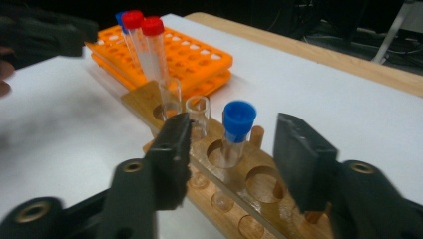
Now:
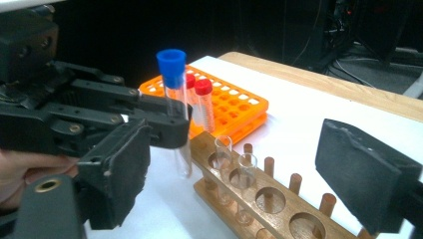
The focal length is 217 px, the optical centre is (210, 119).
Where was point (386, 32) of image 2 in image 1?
[351, 10]
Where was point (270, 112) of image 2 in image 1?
[236, 72]
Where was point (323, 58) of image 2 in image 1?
[292, 33]
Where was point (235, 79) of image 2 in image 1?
[200, 38]
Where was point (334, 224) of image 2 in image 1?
hidden
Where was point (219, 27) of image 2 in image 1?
out of view
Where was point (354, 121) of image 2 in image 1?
[320, 83]
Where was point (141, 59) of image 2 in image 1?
[96, 19]
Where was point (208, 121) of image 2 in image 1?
[160, 73]
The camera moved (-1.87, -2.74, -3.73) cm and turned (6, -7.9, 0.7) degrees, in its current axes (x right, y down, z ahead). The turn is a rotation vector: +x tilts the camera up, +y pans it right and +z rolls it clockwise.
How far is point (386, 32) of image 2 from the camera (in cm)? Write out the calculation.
Match in image 1: (351, 10)
Lens distortion: small
Without the rotation = (351, 10) rotated by (-6, 7.9, -0.7) degrees = (388, 26)
Shift in y = 26 - 32 = -6 px, too small to triangulate
Depth: about 135.2 cm
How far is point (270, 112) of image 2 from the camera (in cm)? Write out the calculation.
Match in image 1: (236, 72)
Lens distortion: small
Without the rotation = (236, 72) rotated by (-6, 7.9, -0.7) degrees = (266, 94)
Shift in y = 94 - 112 = -18 px
Pixels from centre = 94 - 119 = -25 px
Depth = (focal length * move down - pixels from centre * move ahead) / shift = (217 * (-2.74) - (-25) * (-3.73)) / (-18) = (-594.58 - 93.25) / (-18) = -687.83 / (-18) = 38.2 cm
